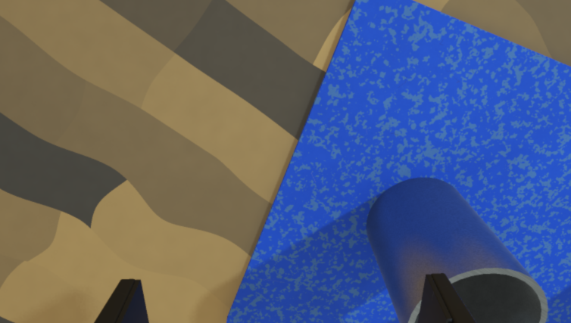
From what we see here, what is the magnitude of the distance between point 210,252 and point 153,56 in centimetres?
12.8

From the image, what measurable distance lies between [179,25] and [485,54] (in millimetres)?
163

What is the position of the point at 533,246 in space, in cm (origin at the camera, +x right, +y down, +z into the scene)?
(16.7, 5.7, 27.8)

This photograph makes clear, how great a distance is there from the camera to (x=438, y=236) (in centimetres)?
20.0

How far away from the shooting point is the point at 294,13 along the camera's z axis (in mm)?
213

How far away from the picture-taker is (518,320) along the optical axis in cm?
20.3

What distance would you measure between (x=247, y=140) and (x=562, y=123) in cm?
18.5

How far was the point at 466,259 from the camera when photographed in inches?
7.16

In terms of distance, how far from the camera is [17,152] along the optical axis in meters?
0.239

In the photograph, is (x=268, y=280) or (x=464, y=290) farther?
(x=268, y=280)

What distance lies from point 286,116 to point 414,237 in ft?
0.311

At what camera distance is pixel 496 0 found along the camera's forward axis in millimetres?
213

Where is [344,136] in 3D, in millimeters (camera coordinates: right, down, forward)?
(34, -14, 239)

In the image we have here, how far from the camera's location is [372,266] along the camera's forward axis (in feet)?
0.917

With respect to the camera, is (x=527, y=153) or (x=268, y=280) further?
(x=268, y=280)

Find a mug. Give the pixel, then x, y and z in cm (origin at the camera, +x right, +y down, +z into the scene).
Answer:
(454, 246), at (7.8, 3.9, 19.0)

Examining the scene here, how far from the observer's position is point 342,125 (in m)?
0.236
